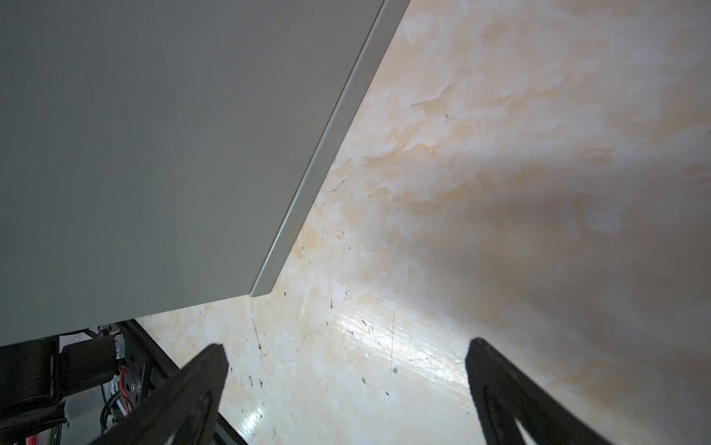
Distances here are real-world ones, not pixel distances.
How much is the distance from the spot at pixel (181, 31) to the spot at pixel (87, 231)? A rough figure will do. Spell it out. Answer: ninety millimetres
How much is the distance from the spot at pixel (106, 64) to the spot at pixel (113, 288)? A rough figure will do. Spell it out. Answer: one hundred two millimetres
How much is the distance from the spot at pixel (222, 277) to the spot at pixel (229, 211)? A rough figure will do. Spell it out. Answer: fifty-two millimetres
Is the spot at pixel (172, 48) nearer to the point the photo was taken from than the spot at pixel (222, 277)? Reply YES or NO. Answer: YES
